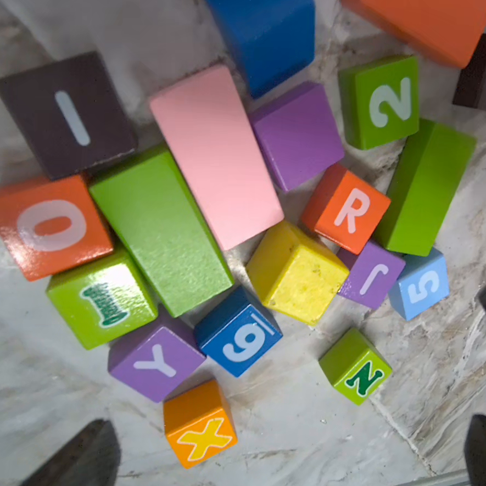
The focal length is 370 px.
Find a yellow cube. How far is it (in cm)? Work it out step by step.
Position in the image: (297, 275)
Edges: (256, 249), (332, 300)
Span in the image = √((332 - 256)² + (300 - 249)²) = 92 px
Physical span ≈ 3.9 cm
Distance = focal length × physical span / span in the image = 370 × 3.9 / 92 = 15.7 cm
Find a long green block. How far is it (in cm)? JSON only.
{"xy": [424, 186], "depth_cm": 17.6}
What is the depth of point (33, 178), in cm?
12.6
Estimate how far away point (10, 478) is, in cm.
16.9
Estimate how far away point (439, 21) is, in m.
0.15
